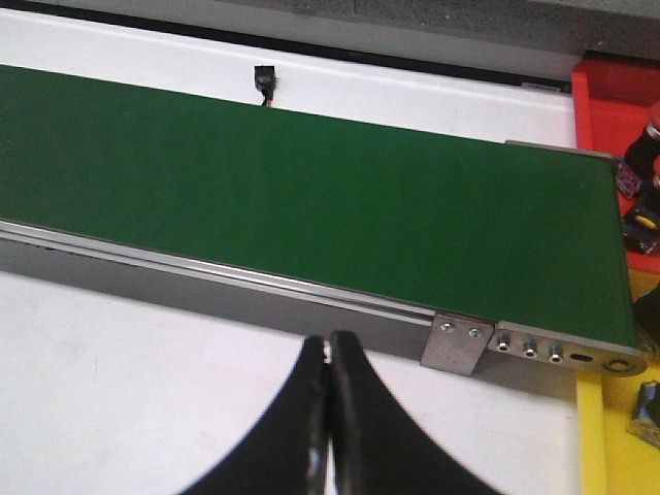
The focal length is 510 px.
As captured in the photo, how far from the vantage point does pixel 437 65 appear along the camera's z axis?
0.543 m

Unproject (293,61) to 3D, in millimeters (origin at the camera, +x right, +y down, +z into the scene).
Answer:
(-36, -189, 553)

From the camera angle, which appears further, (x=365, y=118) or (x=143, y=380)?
(x=365, y=118)

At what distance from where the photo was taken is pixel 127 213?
33.3cm

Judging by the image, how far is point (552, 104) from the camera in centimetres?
50.7

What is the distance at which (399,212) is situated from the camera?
33.4cm

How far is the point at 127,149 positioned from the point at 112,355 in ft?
0.479

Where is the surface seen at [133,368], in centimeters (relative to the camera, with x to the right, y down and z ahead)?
(-12.9, 8.9, 34.2)

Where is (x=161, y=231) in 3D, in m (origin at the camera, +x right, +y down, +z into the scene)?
(-0.105, -0.003, 0.324)

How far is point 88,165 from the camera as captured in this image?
0.360 meters

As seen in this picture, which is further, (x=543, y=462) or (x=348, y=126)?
(x=348, y=126)

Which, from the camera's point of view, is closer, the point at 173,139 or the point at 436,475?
the point at 436,475

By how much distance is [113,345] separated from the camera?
352 millimetres

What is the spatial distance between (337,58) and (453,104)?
13.9 cm

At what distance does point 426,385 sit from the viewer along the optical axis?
1.094ft

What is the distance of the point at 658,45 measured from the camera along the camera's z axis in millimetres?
446

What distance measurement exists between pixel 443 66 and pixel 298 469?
0.536m

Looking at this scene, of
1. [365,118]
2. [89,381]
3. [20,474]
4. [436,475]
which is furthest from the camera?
[365,118]

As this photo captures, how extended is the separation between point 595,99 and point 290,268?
38.4 centimetres

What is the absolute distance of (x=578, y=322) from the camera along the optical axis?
0.284m

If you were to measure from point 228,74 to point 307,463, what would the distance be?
1.714 feet

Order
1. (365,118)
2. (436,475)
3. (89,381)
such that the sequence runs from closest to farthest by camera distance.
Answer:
(436,475)
(89,381)
(365,118)

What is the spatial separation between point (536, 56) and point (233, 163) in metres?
0.333
